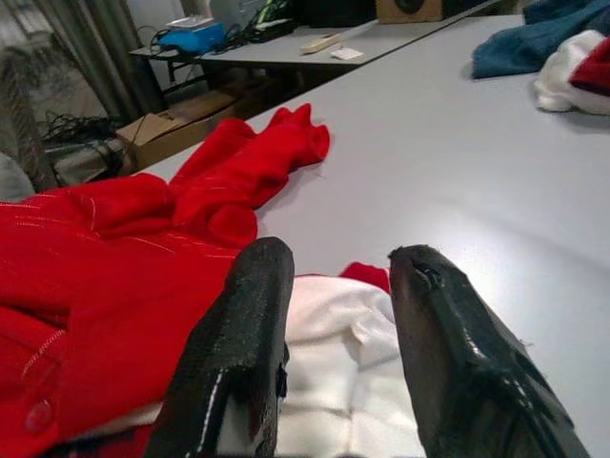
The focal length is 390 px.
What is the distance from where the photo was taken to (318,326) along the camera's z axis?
194 mm

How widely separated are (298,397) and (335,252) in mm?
170

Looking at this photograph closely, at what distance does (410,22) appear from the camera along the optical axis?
106.5cm

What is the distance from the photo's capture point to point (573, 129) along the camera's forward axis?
0.427 m

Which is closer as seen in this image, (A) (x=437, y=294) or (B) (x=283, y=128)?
(A) (x=437, y=294)

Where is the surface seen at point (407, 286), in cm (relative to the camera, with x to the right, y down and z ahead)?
(2.2, 1.2, 8.7)

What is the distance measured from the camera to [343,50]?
939mm

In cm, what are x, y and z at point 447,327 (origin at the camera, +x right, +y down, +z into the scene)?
(2.3, 1.6, 6.6)

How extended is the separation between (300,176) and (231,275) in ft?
1.292

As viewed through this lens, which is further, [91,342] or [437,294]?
[91,342]

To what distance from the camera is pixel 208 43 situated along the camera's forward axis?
1.372 m

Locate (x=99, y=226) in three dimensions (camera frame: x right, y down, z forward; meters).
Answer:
(-0.131, -0.003, 0.245)

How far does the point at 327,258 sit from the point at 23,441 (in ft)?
0.753

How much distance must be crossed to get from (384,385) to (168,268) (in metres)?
0.120

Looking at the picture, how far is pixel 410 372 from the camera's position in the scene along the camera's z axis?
8.8 centimetres

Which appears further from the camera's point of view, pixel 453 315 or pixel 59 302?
pixel 59 302

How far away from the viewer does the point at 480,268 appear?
29.0 centimetres

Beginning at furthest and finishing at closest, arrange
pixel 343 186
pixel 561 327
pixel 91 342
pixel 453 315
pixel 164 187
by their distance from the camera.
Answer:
pixel 343 186
pixel 164 187
pixel 561 327
pixel 91 342
pixel 453 315

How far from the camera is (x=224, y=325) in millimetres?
65

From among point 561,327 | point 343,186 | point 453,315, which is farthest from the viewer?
point 343,186

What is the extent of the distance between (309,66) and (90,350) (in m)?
0.913

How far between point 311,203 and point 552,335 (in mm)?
245

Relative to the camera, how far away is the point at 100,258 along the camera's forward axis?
0.621 feet
